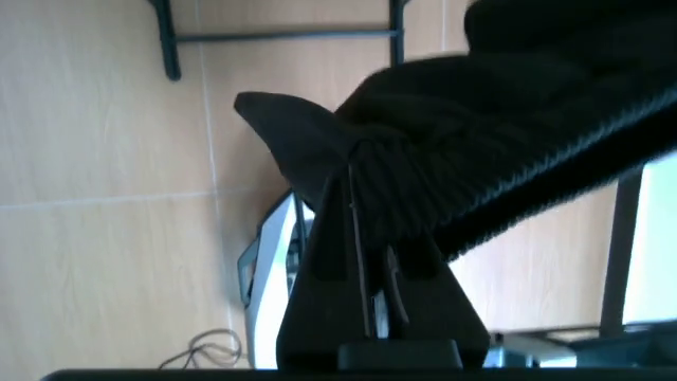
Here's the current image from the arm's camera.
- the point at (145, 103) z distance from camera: 111.0 cm.
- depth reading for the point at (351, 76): 121.5 cm.
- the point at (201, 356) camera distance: 127.2 cm.
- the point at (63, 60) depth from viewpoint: 105.5 cm.
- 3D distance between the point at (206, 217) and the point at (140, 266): 27.8 cm.
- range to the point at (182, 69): 112.0 cm.
